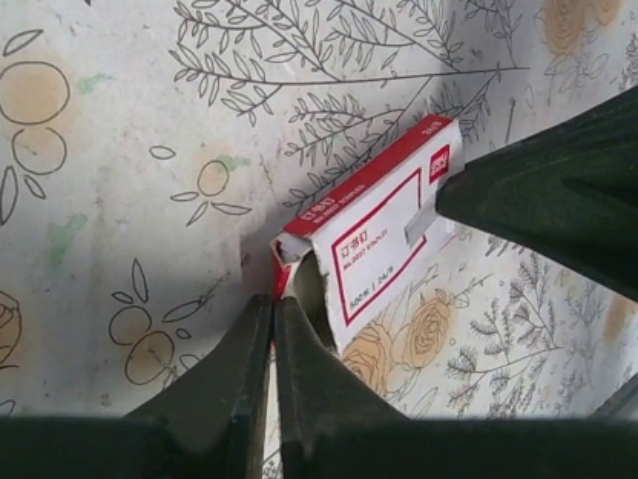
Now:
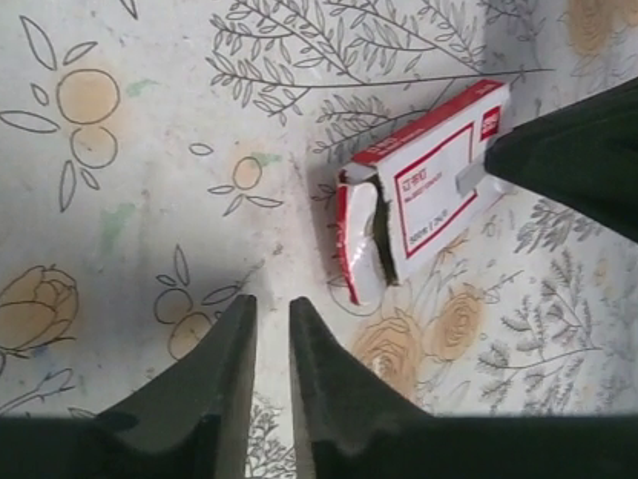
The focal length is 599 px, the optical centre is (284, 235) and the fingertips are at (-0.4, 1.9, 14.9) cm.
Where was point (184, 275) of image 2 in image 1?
[143, 291]
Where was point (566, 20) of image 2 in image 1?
[542, 17]
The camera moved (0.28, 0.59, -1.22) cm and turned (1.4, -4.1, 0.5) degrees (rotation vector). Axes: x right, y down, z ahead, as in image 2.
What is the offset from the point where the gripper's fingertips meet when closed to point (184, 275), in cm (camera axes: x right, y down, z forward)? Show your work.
Match in image 1: (143, 291)
Lens distortion: small
Corrected for the turn = (143, 291) rotated by (-1.4, 4.1, -0.5) degrees = (188, 306)
Disparity in y = 306 - 275 = 31 px
Pixels from centre = 306 - 235 = 71 px
Depth = (focal length * move down - pixels from centre * move ahead) / disparity = (599 * 0.59 - 71 * (-1.22)) / 31 = (353.41 - (-86.62)) / 31 = 440.03 / 31 = 14.2 cm
Right of the camera = (x - centre x) * depth / focal length = (184 - 284) * 14.2 / 599 = -2.4 cm
Down from the camera = (y - centre y) * depth / focal length = (275 - 235) * 14.2 / 599 = 0.9 cm
From the fingertips = (right, down, depth) - fingertips = (-2.4, 0.9, 14.2) - (-0.4, 1.9, 14.9) = (-2.0, -1.0, -0.7) cm
Is that point where the fingertips would close? maybe
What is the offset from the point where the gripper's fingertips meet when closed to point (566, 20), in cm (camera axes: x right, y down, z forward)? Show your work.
Match in image 1: (542, 17)
Lens distortion: small
Corrected for the turn = (542, 17) rotated by (-1.4, 4.1, -0.5) degrees = (590, 24)
Disparity in x = 590 - 566 = 24 px
Pixels from centre = 590 - 284 = 306 px
Depth = (focal length * move right - pixels from centre * move ahead) / disparity = (599 * 0.28 - 306 * (-1.22)) / 24 = (167.72 - (-373.32)) / 24 = 541.04 / 24 = 22.5 cm
Right of the camera = (x - centre x) * depth / focal length = (566 - 284) * 22.5 / 599 = 10.6 cm
Down from the camera = (y - centre y) * depth / focal length = (20 - 235) * 22.5 / 599 = -8.1 cm
From the fingertips = (right, down, depth) - fingertips = (10.6, -8.1, 22.5) - (-0.4, 1.9, 14.9) = (11.0, -10.0, 7.6) cm
Is that point where the fingertips would close? no
